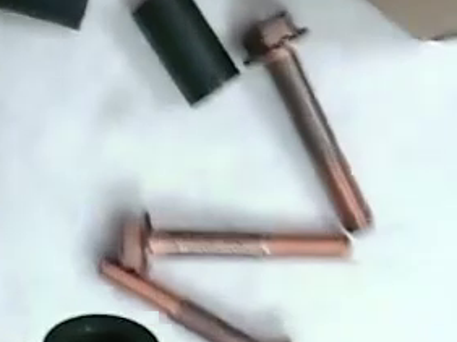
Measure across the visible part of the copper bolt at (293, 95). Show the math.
Real size ≈ 6.6 cm
Edge pixels: (266, 19), (339, 219)
Size in pixels = √((339 - 266)² + (219 - 19)²) = 213 px
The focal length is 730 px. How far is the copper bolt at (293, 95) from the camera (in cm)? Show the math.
Distance = focal length · real size / size in pixels = 730 · 6.6 / 213 = 22.6 cm
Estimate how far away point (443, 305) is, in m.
0.245
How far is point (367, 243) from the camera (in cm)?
23.9
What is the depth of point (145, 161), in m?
0.231
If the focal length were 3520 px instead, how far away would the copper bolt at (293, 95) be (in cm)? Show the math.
Distance = focal length · real size / size in pixels = 3520 · 6.6 / 213 = 109.1 cm
